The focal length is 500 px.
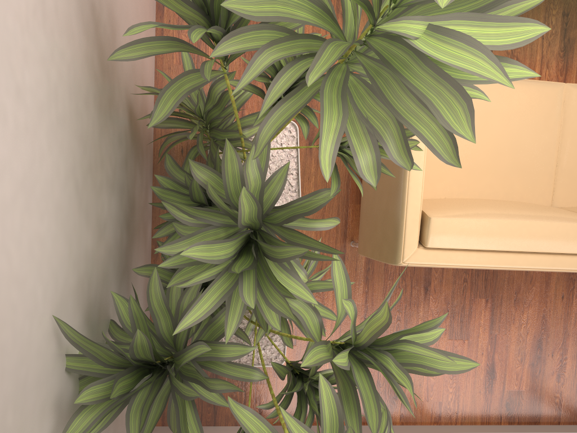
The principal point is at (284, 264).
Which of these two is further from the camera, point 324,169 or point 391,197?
point 391,197

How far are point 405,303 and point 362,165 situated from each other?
175 centimetres

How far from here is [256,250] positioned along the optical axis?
4.46 ft

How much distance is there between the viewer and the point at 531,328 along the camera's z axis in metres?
2.90

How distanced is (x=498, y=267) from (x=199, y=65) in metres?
1.74

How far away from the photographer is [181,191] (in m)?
1.93

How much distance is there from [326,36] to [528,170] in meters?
1.22

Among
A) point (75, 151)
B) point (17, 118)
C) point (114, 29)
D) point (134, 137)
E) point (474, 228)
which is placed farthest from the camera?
point (134, 137)

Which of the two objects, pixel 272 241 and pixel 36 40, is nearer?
pixel 36 40

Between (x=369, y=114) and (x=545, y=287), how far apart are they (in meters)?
2.24

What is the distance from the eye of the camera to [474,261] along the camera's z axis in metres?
1.97

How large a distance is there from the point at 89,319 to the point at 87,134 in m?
0.54

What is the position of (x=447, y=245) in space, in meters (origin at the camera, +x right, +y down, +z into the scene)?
(0.63, -0.07, 1.93)

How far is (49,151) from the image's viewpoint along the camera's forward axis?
1.10m

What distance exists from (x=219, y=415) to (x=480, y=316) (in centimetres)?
158

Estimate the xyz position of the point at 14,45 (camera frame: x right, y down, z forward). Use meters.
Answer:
(-0.49, -0.40, 0.91)

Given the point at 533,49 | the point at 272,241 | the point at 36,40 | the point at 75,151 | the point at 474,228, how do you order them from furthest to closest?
the point at 533,49
the point at 474,228
the point at 272,241
the point at 75,151
the point at 36,40

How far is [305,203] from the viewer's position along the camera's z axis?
1378mm

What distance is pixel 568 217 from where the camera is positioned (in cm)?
198

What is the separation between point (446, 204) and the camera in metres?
2.07

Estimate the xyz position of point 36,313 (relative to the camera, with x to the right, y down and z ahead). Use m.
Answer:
(-0.53, 0.10, 1.06)

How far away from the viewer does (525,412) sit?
295cm

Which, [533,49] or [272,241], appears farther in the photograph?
[533,49]
